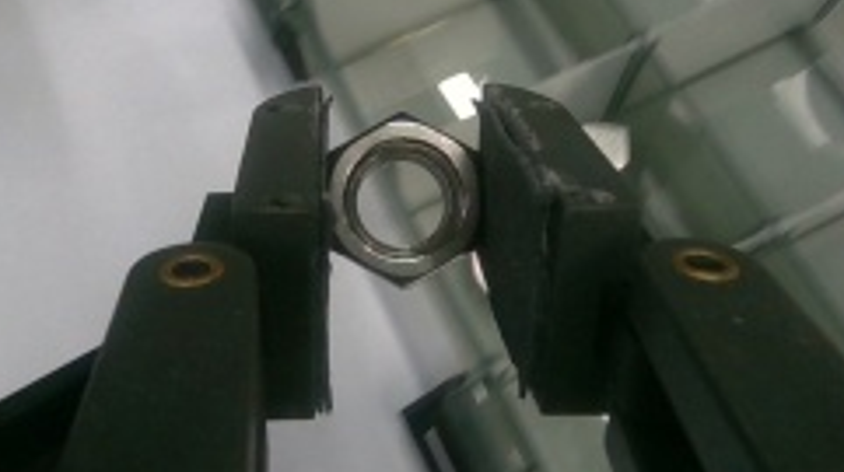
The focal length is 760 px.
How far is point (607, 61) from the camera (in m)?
0.166
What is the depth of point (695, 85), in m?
0.204
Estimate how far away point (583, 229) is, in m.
0.074
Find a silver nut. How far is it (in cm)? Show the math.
Pixel: (397, 141)
Opposite edges: (404, 117), (404, 281)
Span in pixels = 281 - 117 = 164 px
Actual span ≈ 2.1 cm
Depth = focal length · actual span / span in pixels = 760 · 2.1 / 164 = 9.7 cm
